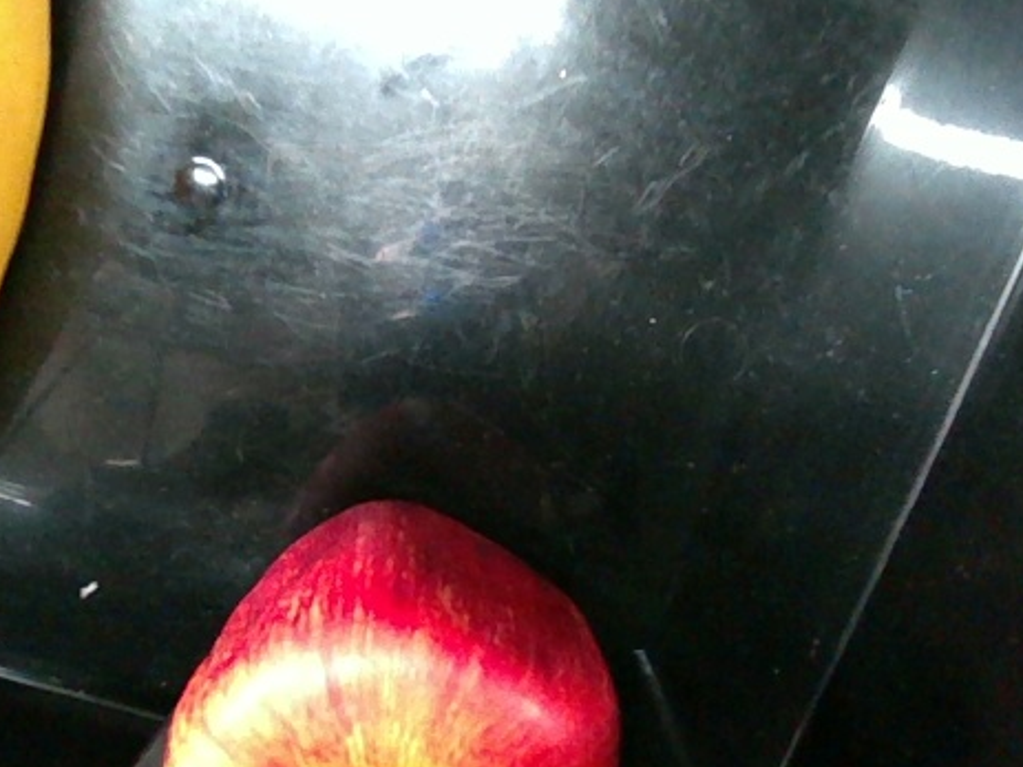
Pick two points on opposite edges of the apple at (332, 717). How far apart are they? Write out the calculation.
True size ~ 6.6 cm
Endpoints: (173, 717), (617, 717)
Size in the image = 617 - 173 = 444 px
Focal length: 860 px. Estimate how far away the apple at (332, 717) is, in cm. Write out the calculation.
Depth = focal length * true size / size in the image = 860 * 6.6 / 444 = 12.8 cm
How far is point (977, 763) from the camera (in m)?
0.140
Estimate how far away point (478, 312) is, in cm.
16.3
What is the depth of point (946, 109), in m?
0.154
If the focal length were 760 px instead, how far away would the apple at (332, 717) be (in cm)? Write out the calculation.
Depth = focal length * true size / size in the image = 760 * 6.6 / 444 = 11.3 cm
